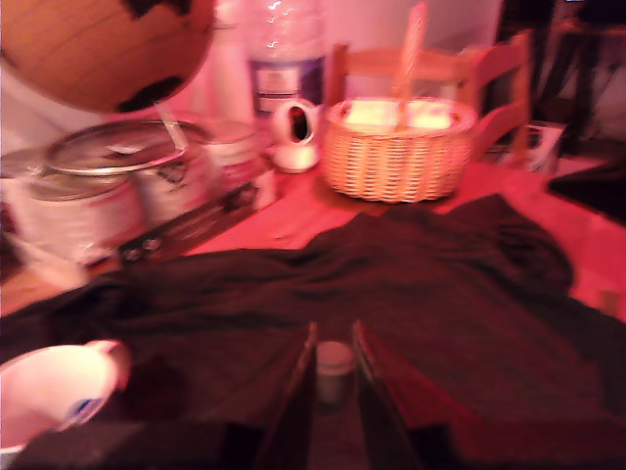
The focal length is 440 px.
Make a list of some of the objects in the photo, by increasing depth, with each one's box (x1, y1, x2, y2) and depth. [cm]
white mug: [0, 340, 130, 470], 31.4 cm
black cloth: [548, 159, 626, 224], 36.3 cm
globe: [0, 0, 214, 113], 42.2 cm
black cloth: [0, 196, 626, 422], 42.8 cm
wicker basket: [322, 102, 476, 203], 62.7 cm
clear plastic bottle: [245, 0, 326, 143], 74.8 cm
white security camera: [272, 99, 319, 173], 76.5 cm
wooden chair: [327, 31, 530, 164], 82.8 cm

